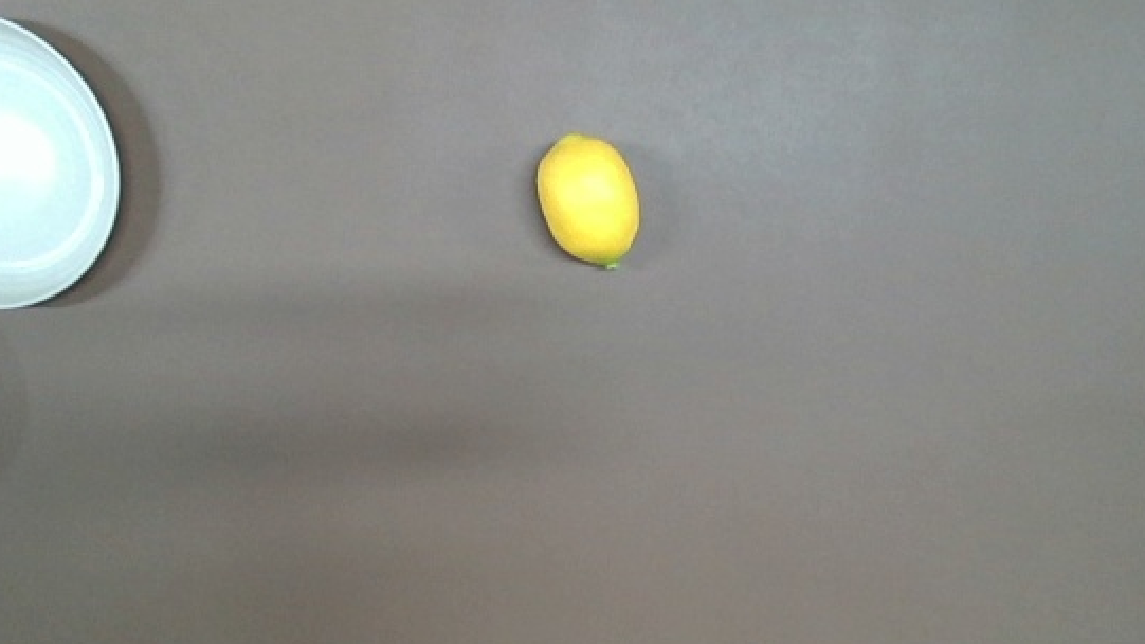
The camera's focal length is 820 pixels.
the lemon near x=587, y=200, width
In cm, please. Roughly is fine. 7
